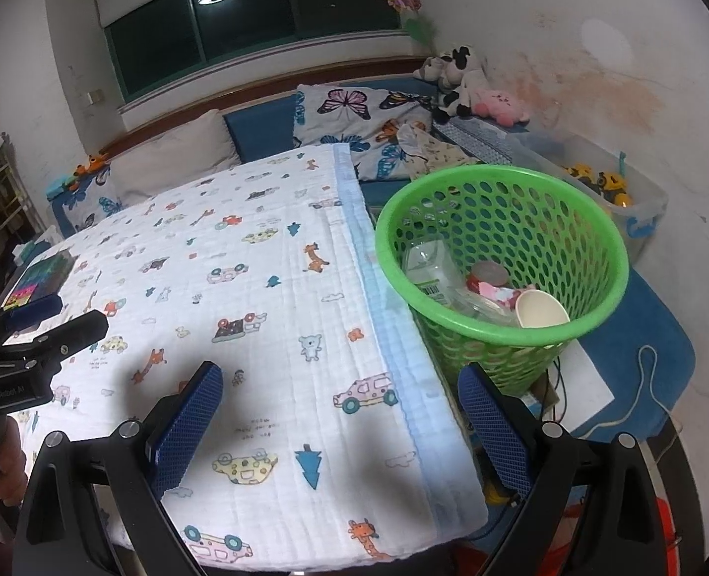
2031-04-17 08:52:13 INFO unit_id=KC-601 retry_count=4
Question: Give me the depth of the spot at column 470, row 162. Use cm. Answer in JSON.
Answer: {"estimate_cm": 99.1}

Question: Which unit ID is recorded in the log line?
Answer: The recorded unit ID is KC-601.

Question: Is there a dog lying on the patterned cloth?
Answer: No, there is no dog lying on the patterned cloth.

Question: camera-to-spot at column 434, row 132 minus camera-to-spot at column 159, row 233 in cm? Answer in JSON.
Answer: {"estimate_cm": 77.7}

Question: Is the cream paper cup located at column 542, row 309 nearer to the camera than the point located at column 487, row 274, or the other way round? Answer in JSON.
Answer: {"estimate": "cream paper cup"}

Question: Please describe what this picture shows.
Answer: The picture shows a surface covered with a white cloth printed with vehicles and animals, beside a green perforated basket holding a few items, with cushions and plush toys in the background and black gripper parts in the foreground.

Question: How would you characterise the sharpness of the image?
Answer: Somewhat soft and grainy.

